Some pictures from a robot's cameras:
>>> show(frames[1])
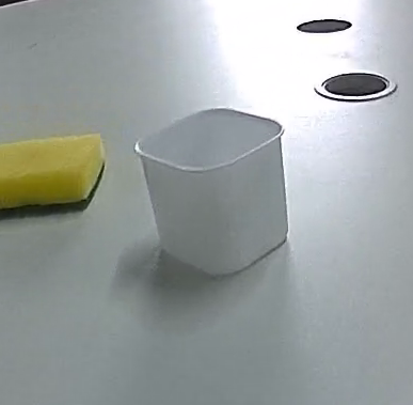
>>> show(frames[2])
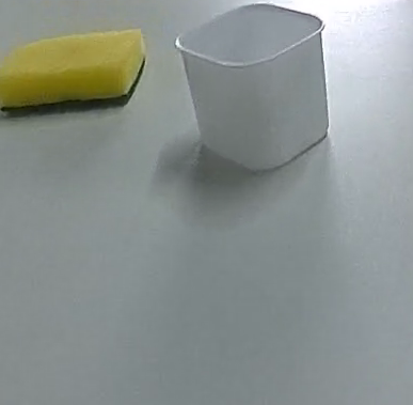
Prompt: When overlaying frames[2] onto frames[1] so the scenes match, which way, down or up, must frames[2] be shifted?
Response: down

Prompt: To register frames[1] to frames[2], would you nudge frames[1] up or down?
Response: up

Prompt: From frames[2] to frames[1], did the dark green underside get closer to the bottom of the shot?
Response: yes

